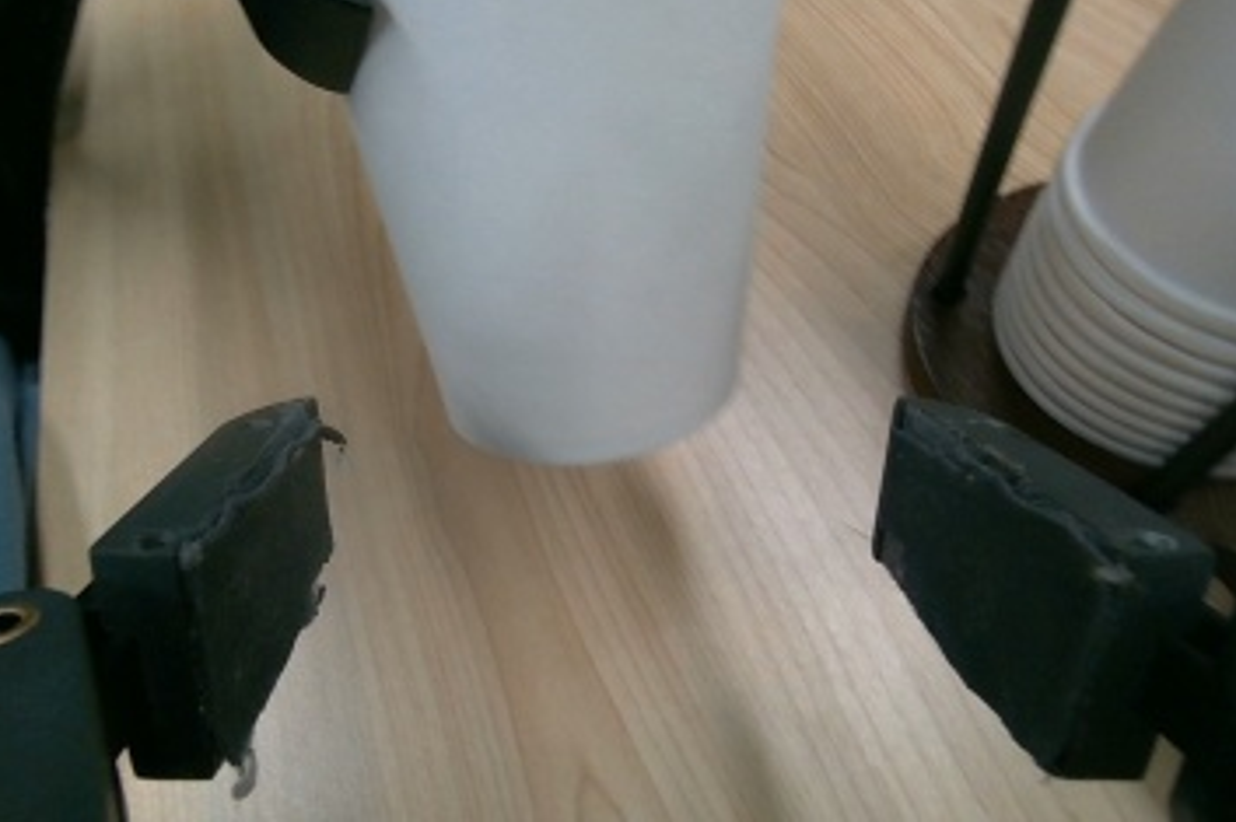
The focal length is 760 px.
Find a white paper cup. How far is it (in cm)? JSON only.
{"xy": [561, 96], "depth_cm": 9.2}
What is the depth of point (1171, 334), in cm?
13.5
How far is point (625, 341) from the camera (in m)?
0.116
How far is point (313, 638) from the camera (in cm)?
18.7
